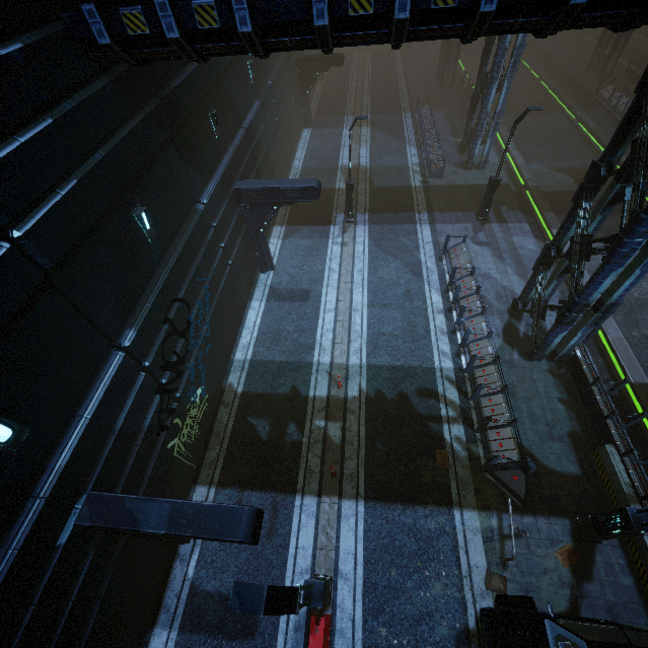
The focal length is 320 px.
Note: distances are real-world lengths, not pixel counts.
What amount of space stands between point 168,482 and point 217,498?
6.17 feet

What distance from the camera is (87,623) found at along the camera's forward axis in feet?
22.5

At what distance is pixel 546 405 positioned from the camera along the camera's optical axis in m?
12.0

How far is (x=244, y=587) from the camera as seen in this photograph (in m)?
4.97

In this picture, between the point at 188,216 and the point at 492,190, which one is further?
the point at 492,190

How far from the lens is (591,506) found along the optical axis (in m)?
9.95

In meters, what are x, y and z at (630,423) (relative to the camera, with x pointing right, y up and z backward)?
(10.23, -3.32, -10.83)

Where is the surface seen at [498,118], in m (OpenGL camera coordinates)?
(10.45, 12.34, -19.40)

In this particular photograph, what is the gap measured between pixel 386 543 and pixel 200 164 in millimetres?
13711

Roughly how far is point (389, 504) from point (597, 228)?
11.5 meters

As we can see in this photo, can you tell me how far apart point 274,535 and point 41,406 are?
7581 millimetres

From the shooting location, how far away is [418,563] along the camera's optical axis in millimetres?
9462

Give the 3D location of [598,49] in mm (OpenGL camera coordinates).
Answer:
(25115, 25125, -29569)

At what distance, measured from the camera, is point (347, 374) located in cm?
1341

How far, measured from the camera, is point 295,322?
15.2 m

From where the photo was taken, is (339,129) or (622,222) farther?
(339,129)

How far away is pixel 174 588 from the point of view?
9561 mm

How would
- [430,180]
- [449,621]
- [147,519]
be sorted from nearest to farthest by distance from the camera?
[147,519] → [449,621] → [430,180]

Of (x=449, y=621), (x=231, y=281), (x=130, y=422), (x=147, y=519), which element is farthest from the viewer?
(x=231, y=281)

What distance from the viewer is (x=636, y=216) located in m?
7.98

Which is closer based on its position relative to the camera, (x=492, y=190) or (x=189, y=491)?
(x=189, y=491)

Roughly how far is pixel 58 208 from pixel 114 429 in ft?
15.7

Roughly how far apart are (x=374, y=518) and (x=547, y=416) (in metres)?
7.19
